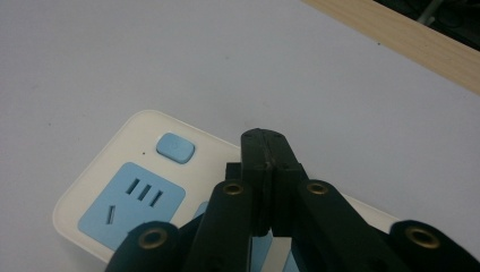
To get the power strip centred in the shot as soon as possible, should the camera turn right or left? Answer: Left
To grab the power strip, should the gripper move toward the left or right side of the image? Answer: Left
